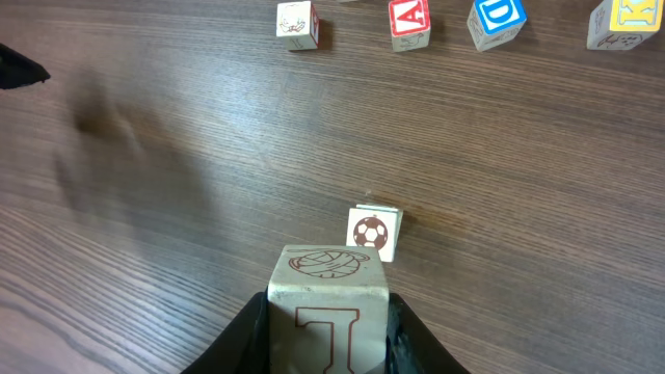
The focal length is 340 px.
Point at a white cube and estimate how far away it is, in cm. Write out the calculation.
Pixel: (328, 285)
Edges: (269, 309), (387, 309)
Span in the image = 387 − 269 = 118 px
True span ≈ 2.9 cm
Depth = focal length × true span ÷ span in the image = 340 × 2.9 ÷ 118 = 8.4 cm
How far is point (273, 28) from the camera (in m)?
0.33
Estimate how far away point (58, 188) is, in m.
0.37
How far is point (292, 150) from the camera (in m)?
0.32
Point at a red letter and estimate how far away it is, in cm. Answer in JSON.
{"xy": [336, 317], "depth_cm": 8.4}
